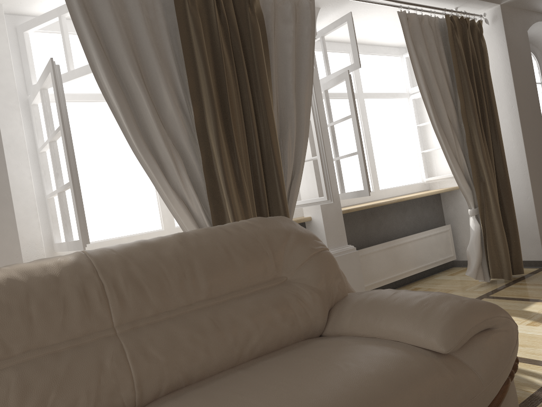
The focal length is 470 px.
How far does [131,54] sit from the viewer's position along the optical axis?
2.25 metres

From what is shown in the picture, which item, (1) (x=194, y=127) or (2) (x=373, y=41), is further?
(2) (x=373, y=41)

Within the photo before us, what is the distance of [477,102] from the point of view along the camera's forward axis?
3.83 meters

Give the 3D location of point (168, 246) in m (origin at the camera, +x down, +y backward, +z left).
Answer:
(0.15, -1.61, 0.35)

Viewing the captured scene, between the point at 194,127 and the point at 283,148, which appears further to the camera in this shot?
the point at 283,148

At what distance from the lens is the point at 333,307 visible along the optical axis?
1.75 meters

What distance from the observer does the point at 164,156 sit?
2325mm

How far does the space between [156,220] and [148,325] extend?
1885mm

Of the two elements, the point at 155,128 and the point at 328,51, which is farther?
the point at 328,51

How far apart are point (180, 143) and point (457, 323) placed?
1591 millimetres

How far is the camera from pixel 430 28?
146 inches

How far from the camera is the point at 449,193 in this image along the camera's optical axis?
15.4 ft

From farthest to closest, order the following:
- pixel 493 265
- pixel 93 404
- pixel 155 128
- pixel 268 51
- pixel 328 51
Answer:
pixel 328 51
pixel 493 265
pixel 268 51
pixel 155 128
pixel 93 404

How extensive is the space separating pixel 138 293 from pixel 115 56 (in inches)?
52.7

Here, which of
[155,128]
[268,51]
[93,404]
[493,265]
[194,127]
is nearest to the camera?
[93,404]

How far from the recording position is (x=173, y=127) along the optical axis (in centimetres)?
238

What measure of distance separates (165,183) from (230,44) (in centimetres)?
86

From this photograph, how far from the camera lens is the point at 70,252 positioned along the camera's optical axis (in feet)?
9.22

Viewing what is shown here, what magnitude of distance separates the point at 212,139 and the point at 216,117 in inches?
4.2

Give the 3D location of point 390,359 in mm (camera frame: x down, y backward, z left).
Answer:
(427, -1285, -328)

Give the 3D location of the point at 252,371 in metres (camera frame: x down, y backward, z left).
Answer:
(0.49, -1.37, 0.05)

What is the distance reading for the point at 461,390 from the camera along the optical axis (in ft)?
4.11

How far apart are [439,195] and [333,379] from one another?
3926mm
